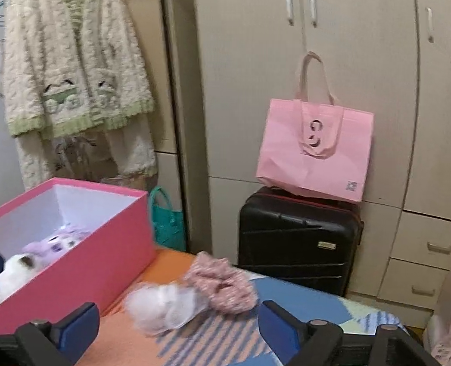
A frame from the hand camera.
Could you work out the distance between pixel column 265, row 109 and the pink box @ column 79, row 278?
A: 0.84 meters B: 0.38 meters C: 0.18 meters D: 1.84 meters
Answer: A
the depth at the pink tote bag @ column 316, row 157?
A: 0.89 meters B: 0.41 meters
Answer: A
Estimate how far from the lens the wardrobe @ column 333, row 66 is.
A: 0.89 meters B: 1.81 meters
Answer: A
Find the distance between the black suitcase @ column 299, row 238 and the camera.
A: 1.31 meters B: 0.88 meters
Answer: B
How far into the scene is pixel column 377, row 180, counting from the camera?
A: 3.66 meters B: 0.96 meters C: 1.87 meters
Answer: B
Which object lies further away from the lens, the fluffy cardigan @ column 75, row 66 or the pink box @ column 79, row 278?
A: the pink box B: the fluffy cardigan
Answer: B
Which has more distance from the camera: pixel column 206, row 66 or pixel column 384, row 319?
A: pixel column 384, row 319 B: pixel column 206, row 66
Answer: B
